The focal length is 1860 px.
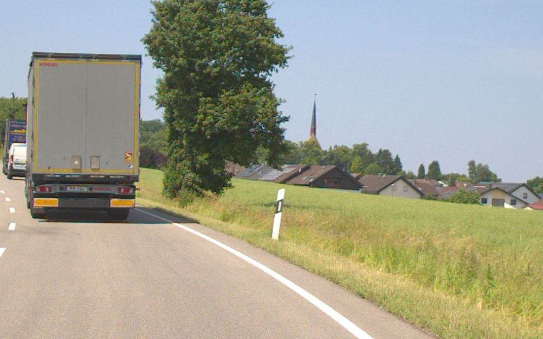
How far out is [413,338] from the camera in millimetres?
15989

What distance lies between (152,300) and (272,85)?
193 feet

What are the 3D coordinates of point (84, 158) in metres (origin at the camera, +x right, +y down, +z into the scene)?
(-4.30, -0.25, 42.88)

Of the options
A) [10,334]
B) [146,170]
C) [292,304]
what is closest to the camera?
[10,334]

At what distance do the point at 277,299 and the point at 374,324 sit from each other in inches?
117

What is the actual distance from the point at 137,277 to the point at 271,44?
55273 millimetres

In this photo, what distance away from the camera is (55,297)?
803 inches

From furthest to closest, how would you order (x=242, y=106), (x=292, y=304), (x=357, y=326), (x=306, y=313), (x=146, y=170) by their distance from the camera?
(x=242, y=106)
(x=146, y=170)
(x=292, y=304)
(x=306, y=313)
(x=357, y=326)

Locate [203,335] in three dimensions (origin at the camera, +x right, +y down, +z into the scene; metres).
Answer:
(-0.59, 1.43, 16.16)

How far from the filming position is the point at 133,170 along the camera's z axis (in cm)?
4305

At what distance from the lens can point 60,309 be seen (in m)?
18.7

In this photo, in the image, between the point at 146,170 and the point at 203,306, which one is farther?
the point at 146,170

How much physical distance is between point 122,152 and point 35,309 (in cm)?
2435

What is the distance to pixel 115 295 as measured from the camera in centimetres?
2066

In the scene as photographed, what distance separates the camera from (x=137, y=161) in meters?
43.0

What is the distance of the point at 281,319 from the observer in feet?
58.7

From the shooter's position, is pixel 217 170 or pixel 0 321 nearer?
pixel 0 321

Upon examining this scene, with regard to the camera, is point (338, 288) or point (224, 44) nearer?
point (338, 288)

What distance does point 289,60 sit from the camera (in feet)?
257

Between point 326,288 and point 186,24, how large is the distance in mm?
56900

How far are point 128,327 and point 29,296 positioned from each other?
3.71 meters

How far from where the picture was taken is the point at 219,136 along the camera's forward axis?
7760 centimetres

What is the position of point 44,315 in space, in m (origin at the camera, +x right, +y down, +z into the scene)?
(-2.18, 1.41, 17.92)
